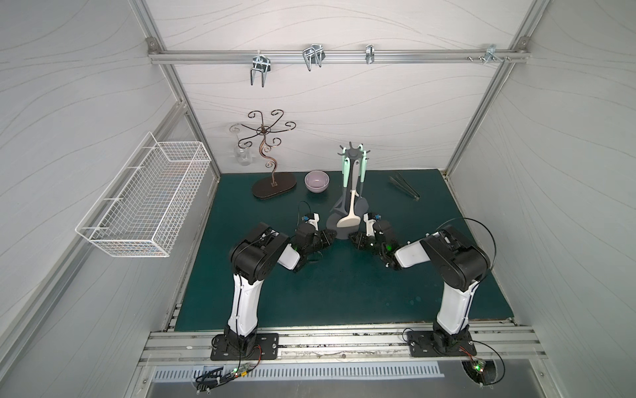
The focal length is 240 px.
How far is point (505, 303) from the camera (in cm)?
84.6
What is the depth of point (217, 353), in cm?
73.6
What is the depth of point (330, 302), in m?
0.844
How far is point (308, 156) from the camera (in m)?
1.239
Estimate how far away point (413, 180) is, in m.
1.197
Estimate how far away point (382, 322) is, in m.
0.800
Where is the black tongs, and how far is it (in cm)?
(397, 179), 122.1 cm
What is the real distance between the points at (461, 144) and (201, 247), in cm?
121.9
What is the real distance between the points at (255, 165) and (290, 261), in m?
0.511
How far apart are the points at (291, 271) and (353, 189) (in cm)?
32.4
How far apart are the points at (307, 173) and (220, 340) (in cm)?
71.7
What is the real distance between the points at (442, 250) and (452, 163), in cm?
80.8
